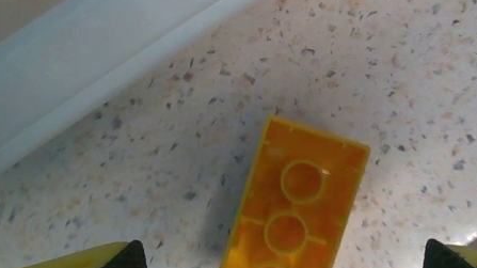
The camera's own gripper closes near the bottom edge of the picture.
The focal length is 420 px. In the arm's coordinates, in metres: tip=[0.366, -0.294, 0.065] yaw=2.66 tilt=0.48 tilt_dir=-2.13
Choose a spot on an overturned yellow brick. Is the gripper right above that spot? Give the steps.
Overturned yellow brick: at (288, 231)
Where the gripper would land: (281, 230)
Error right in the image ≈ 0.001 m
Error up in the image ≈ 0.000 m
Image right, in the arm's axes = (cos(yaw), sin(yaw)) = (cos(2.66), sin(2.66)) = (-0.886, 0.463)
Image up, in the arm's axes = (-sin(yaw), cos(yaw)) = (-0.463, -0.886)
Move = error right × image right + error up × image up = 0.001 × (-0.886, 0.463) + 0.000 × (-0.463, -0.886) = (-0.001, 0.000) m
New position = tip + move = (0.366, -0.294) + (-0.001, 0.000) = (0.365, -0.294) m
Distance to move = √((-0.001)² + 0.000²) = 0.001 m
Lined up (within 0.02 m)? 0.001 < 0.02, so yes
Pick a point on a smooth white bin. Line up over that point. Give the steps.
Smooth white bin: at (99, 60)
Where the gripper would land: (281, 230)
Error right in the image ≈ -0.046 m
Error up in the image ≈ 0.047 m
Image right, in the arm's axes = (cos(yaw), sin(yaw)) = (cos(2.66), sin(2.66)) = (-0.886, 0.463)
Image up, in the arm's axes = (-sin(yaw), cos(yaw)) = (-0.463, -0.886)
Move = error right × image right + error up × image up = -0.046 × (-0.886, 0.463) + 0.047 × (-0.463, -0.886) = (0.019, -0.063) m
New position = tip + move = (0.366, -0.294) + (0.019, -0.063) = (0.385, -0.357) m
Distance to move = √(0.019² + (-0.063)²) = 0.066 m
Lined up before moving (within 0.02 m)? 0.066 ≥ 0.02, so no
